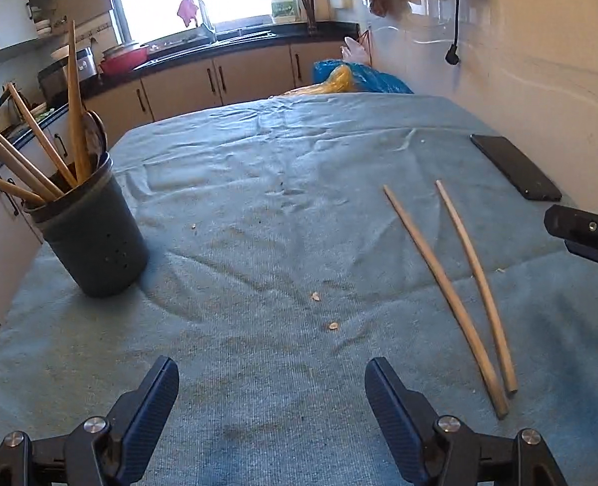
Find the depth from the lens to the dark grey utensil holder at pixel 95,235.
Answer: Maybe 190 millimetres.
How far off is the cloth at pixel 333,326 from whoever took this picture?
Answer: Looks like 194 millimetres.
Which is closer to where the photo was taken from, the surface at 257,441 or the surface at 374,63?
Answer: The surface at 257,441 is closer.
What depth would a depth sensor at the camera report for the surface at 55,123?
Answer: 984 millimetres or so.
